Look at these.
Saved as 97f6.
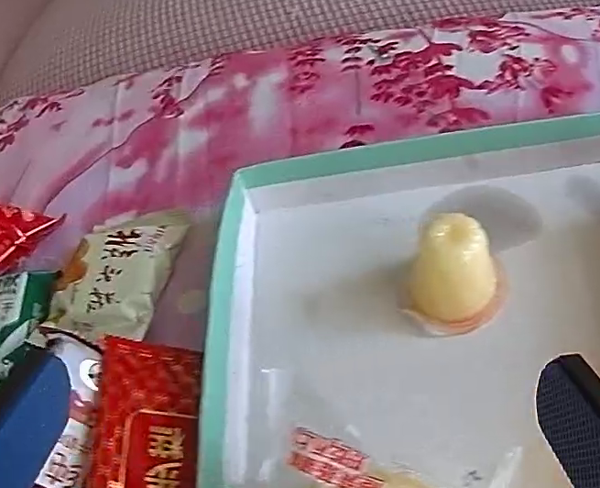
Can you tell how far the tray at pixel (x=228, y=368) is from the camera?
23.0 centimetres
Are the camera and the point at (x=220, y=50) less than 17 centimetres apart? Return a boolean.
false
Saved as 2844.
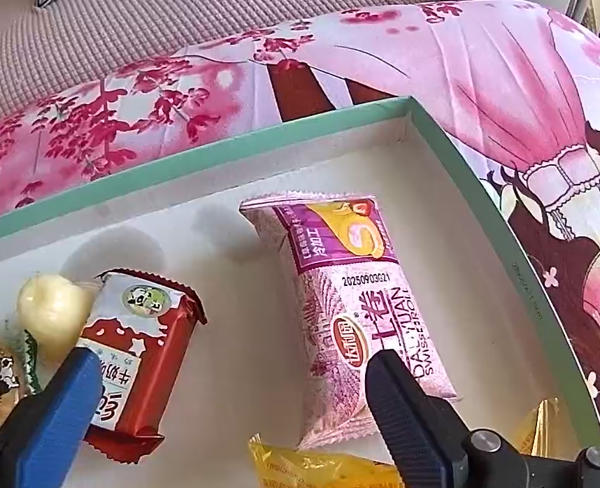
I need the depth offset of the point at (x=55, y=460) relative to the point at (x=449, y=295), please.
-11.5 centimetres
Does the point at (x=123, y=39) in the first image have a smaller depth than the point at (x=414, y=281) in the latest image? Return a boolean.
false
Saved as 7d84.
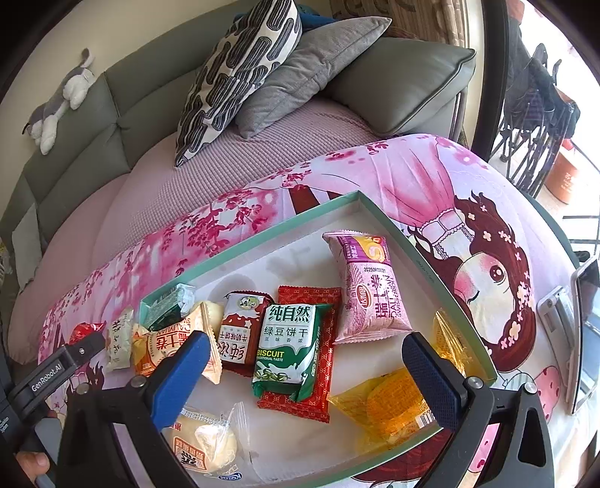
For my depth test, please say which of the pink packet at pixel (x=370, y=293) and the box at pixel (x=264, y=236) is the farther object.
the box
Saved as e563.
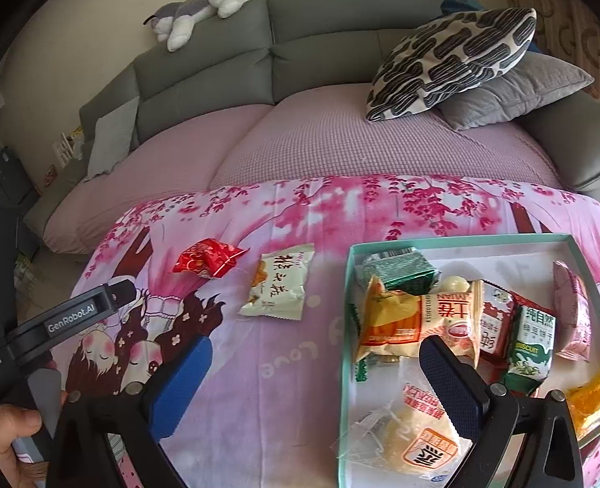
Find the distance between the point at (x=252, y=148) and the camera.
50.0 centimetres
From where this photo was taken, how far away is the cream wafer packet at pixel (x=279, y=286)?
24.5 centimetres
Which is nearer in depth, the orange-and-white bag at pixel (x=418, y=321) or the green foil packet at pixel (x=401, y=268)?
the orange-and-white bag
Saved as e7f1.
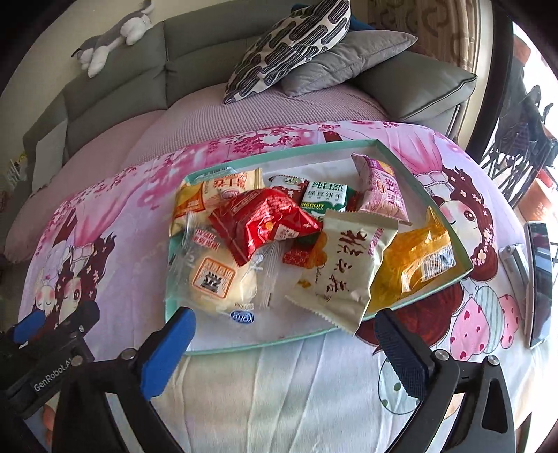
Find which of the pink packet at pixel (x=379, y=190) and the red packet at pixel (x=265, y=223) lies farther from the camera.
the pink packet
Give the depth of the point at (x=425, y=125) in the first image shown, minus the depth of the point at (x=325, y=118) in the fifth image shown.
-9.1 centimetres
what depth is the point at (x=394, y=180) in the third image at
27.6 centimetres
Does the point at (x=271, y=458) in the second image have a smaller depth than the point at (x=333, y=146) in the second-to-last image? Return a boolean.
true
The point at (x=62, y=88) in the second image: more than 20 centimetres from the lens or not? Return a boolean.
true
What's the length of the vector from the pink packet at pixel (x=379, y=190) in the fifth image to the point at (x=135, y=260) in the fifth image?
30.8 centimetres
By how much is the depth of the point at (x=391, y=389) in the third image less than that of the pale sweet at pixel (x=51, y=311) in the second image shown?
3.2 centimetres
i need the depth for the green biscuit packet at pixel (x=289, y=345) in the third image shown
15.9 centimetres
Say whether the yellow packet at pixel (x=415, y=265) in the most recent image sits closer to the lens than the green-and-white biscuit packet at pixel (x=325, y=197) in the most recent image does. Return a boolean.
true
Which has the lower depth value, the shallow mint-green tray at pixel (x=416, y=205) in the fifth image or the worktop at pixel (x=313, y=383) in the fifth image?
the worktop
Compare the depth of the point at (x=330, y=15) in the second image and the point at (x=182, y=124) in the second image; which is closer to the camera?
the point at (x=182, y=124) in the second image
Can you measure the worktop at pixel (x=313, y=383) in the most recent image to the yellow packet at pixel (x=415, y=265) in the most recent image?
12.6 centimetres
